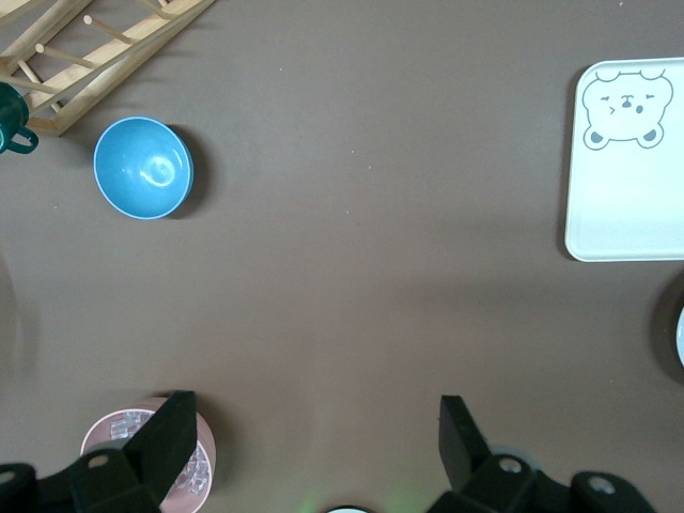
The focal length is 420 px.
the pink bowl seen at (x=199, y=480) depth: 63.8 centimeters
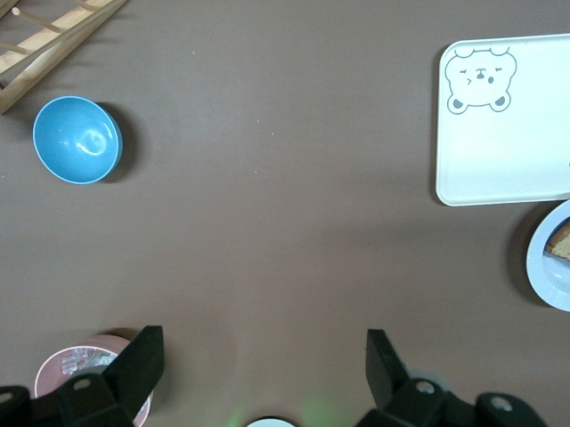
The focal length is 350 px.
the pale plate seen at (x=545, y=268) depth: 60.6 centimeters
